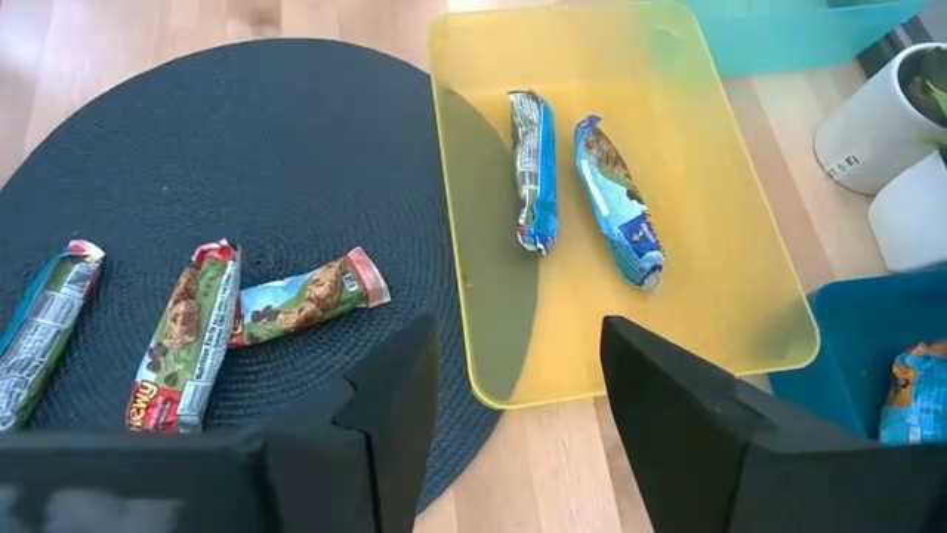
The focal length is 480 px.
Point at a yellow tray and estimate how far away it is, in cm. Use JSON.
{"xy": [613, 58], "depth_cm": 36.2}
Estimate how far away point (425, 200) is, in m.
0.341
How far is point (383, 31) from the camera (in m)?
0.401
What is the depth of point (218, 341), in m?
0.272
